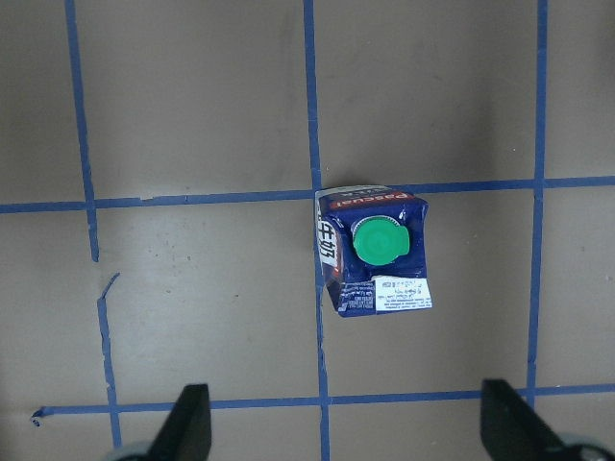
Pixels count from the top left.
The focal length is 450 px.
**Question:** What's the depth to the tape lines @ [309, 96], in centimetres? Roughly is fine. Write numbers in words.
**Answer:** Forty-seven centimetres.

**Question:** What is the direct line distance between the point at [121, 80] and the point at [210, 113], in centimetres? Roughly is fine. Write numbers in words.
**Answer:** Ten centimetres.

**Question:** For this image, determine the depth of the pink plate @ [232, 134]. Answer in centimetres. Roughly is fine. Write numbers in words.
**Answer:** Pink plate not found.

**Question:** what is distance of the point at [236, 58] to the camera
Answer in centimetres. Roughly is fine. Write numbers in words.
**Answer:** Forty-six centimetres.

